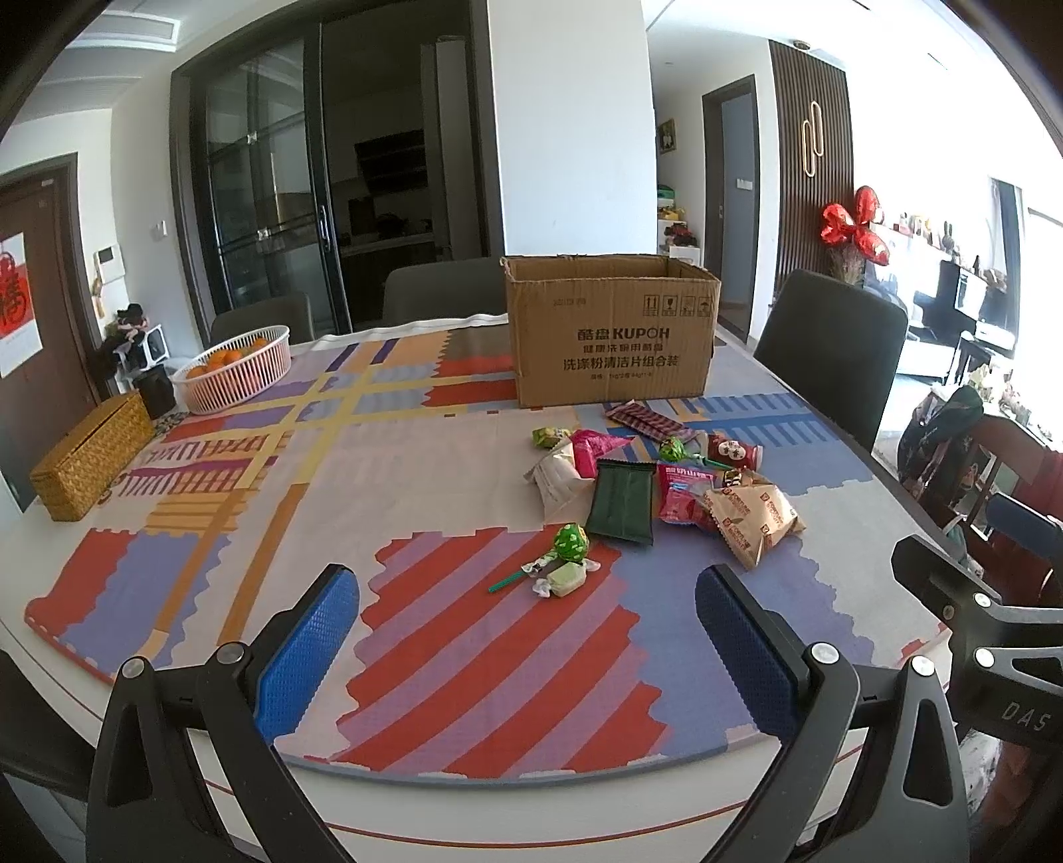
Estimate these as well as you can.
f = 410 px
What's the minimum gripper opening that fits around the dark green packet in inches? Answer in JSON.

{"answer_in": 1.8}

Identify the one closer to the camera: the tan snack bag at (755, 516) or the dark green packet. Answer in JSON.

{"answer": "tan snack bag"}

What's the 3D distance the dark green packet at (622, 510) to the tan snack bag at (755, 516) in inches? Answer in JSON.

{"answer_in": 4.1}

